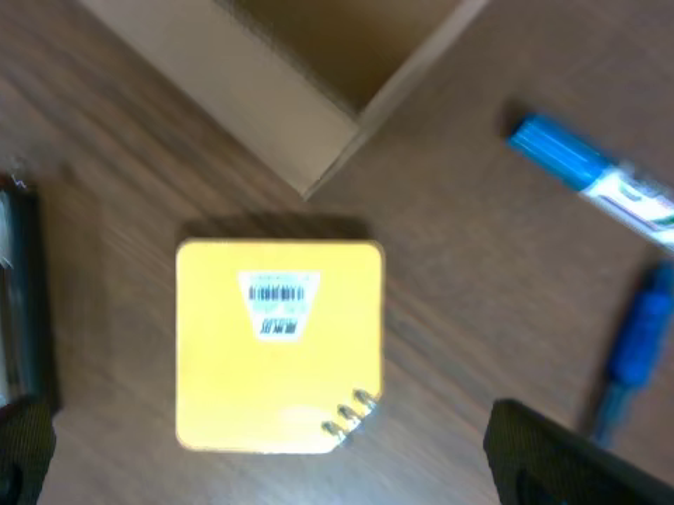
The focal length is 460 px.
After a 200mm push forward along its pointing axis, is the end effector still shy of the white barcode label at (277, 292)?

No.

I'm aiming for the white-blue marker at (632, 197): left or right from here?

right

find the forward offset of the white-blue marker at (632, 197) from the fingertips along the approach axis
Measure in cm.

10.4

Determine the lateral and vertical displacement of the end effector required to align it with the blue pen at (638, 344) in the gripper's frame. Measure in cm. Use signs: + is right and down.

15.2, 4.1

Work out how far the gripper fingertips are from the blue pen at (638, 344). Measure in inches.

7.0

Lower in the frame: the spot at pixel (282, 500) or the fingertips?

The spot at pixel (282, 500).

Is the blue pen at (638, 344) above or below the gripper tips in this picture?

Above.

